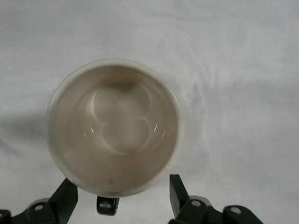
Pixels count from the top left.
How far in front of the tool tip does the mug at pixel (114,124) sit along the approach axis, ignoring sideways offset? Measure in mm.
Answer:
The remaining forward travel before the fingers are even with the mug at pixel (114,124) is 35mm.
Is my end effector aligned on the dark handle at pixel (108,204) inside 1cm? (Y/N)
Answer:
N
